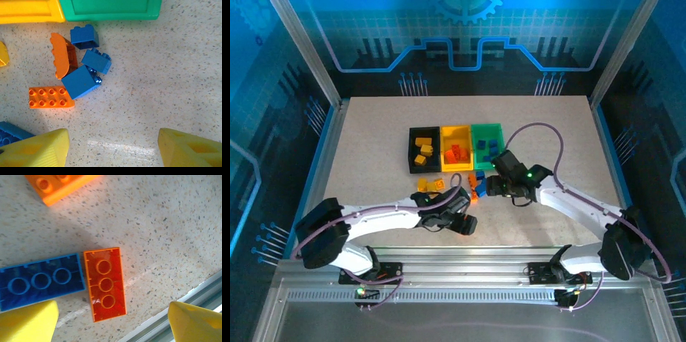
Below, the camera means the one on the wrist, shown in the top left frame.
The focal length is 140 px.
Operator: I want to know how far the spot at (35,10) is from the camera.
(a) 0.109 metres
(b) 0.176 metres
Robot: (b)
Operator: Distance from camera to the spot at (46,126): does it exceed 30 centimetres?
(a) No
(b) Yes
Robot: (a)
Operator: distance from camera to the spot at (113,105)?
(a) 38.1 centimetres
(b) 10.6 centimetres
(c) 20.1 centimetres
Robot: (c)
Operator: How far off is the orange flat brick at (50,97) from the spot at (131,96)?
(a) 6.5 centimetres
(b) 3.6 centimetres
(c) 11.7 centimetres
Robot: (c)
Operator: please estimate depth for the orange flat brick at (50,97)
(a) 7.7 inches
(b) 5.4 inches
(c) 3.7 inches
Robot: (a)
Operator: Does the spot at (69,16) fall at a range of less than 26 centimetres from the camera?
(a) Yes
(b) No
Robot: (a)
